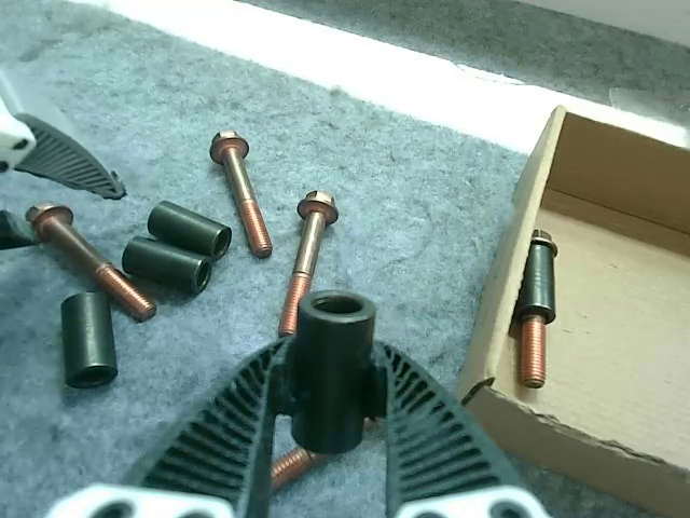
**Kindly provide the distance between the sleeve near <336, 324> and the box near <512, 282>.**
86 millimeters.

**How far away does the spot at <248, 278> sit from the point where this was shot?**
225 millimeters.

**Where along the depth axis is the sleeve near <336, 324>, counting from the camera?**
113 millimeters.

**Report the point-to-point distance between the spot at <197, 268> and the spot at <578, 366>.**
171 millimeters.

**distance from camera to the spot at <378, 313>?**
221 millimeters.

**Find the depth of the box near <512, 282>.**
174 millimeters.

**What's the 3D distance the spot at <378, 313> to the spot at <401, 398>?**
116 millimeters.

